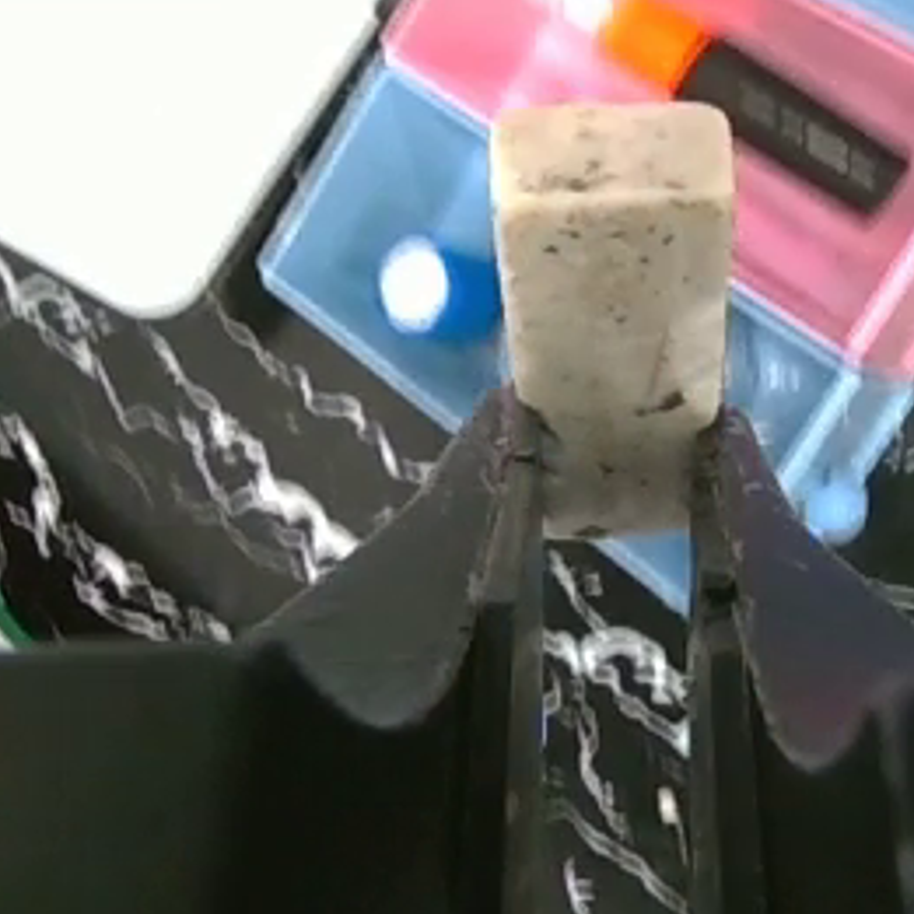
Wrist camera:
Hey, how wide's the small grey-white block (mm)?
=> 19 mm
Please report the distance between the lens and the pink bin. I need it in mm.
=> 426 mm
